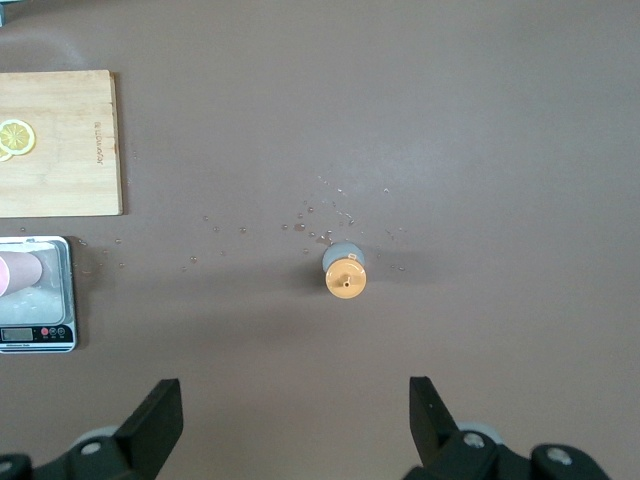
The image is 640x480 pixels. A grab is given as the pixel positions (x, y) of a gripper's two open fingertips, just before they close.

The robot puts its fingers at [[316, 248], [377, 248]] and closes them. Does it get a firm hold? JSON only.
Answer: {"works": false, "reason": "slips"}

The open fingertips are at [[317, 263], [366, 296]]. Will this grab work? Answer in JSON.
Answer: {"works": true}

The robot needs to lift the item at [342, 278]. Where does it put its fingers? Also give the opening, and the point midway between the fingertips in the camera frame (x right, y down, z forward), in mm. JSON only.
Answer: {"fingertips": [[319, 280], [371, 271]], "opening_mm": 72, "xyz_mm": [32, 46, 532]}

